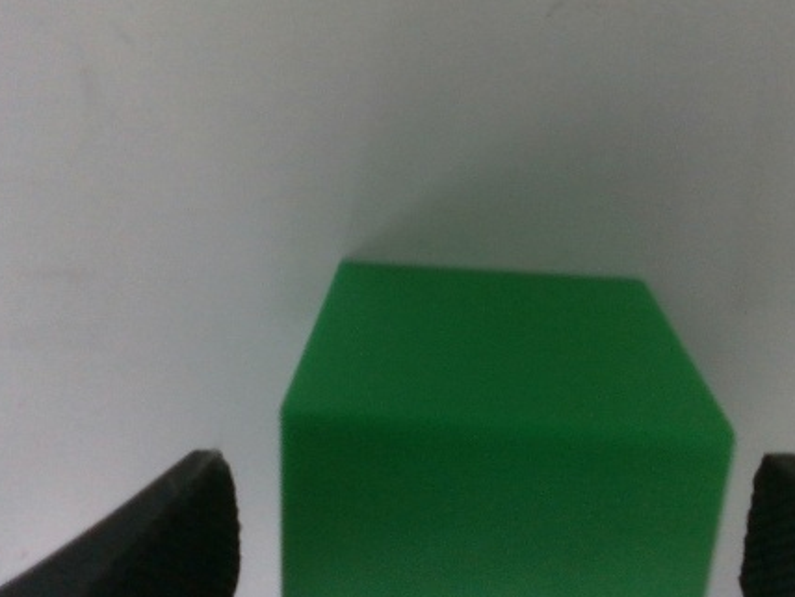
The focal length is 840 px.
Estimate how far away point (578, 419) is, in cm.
9.4
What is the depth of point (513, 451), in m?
0.092
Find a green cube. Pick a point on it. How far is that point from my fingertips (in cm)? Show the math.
Where the fingertips would meet: at (489, 520), depth ≈ 11.9 cm
Green cube: at (509, 439), depth ≈ 9.2 cm
Forward = object depth - fingertip depth = 9.2 - 11.9 = -2.7 cm
Right of the fingertips ≈ 0.1 cm
Down from the fingertips ≈ -1.6 cm
Straight-line distance = sqrt(forward^2 + right^2 + down^2) = sqrt((-2.7)^2 + 0.1^2 + (-1.6)^2) = 3.1 cm
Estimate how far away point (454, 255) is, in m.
0.134
